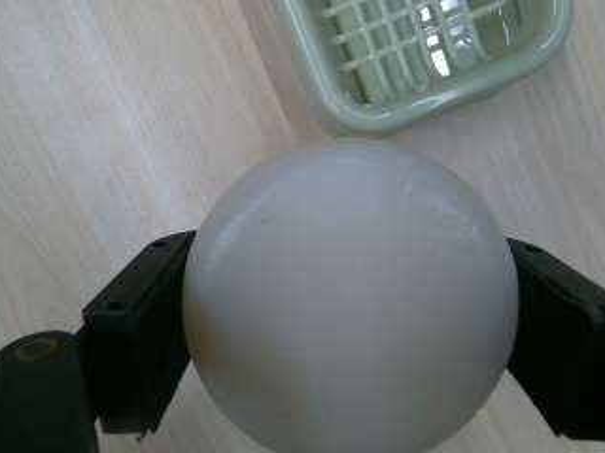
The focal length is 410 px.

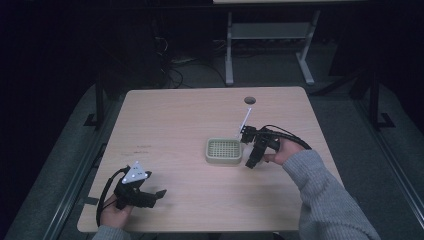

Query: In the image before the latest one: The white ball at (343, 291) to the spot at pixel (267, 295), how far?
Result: 1.3 centimeters
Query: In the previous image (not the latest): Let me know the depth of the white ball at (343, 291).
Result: 7.1 centimeters
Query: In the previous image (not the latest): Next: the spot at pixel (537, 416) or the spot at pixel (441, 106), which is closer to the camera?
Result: the spot at pixel (441, 106)
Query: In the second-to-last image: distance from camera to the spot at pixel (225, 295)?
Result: 7.4 centimeters
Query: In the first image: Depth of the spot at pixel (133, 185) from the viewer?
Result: 16.8 centimeters
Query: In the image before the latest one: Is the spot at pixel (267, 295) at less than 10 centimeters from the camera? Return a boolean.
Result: true
